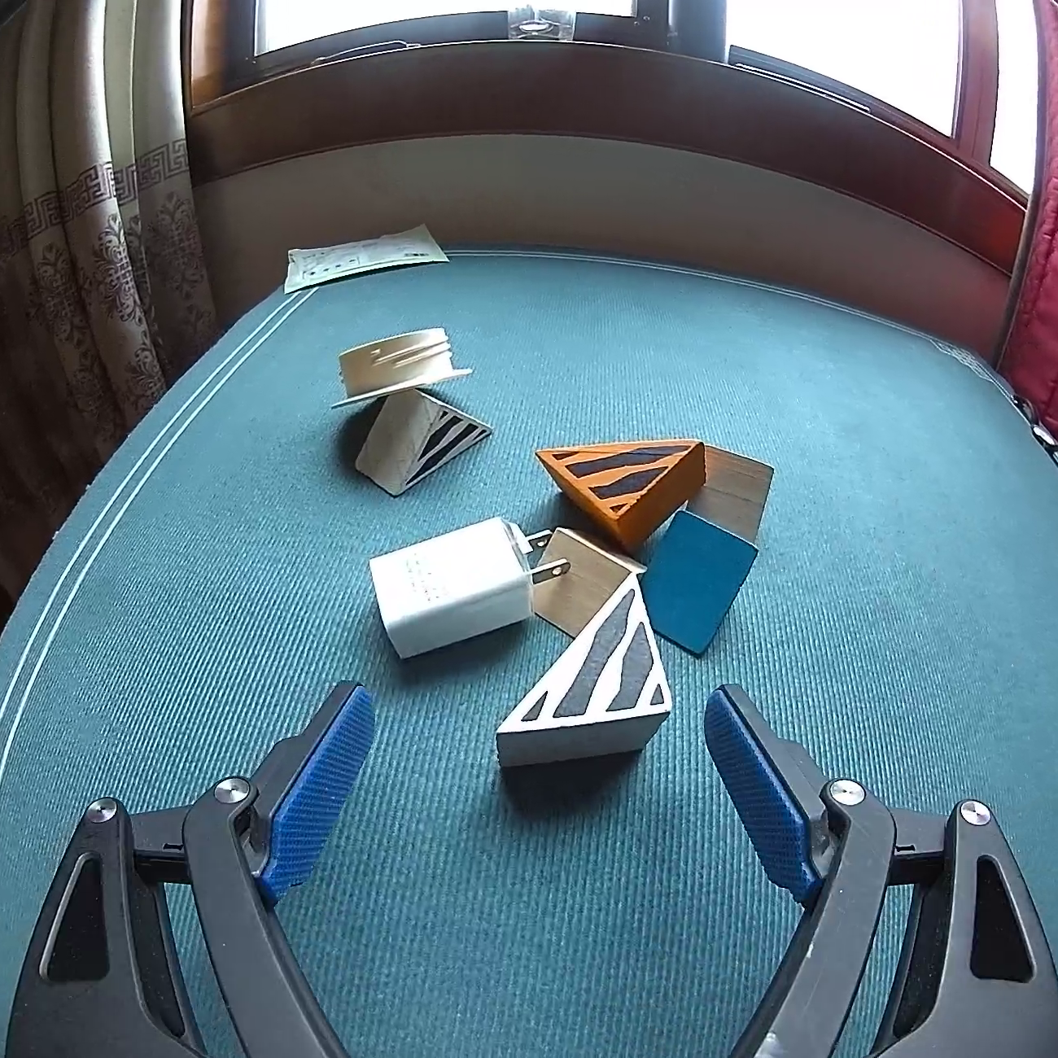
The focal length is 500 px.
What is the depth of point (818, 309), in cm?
38.2
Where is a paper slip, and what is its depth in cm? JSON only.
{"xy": [316, 266], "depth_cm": 37.2}
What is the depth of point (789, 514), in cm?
19.7
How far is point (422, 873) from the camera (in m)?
0.107
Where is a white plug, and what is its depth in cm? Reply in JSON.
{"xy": [456, 585], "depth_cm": 13.9}
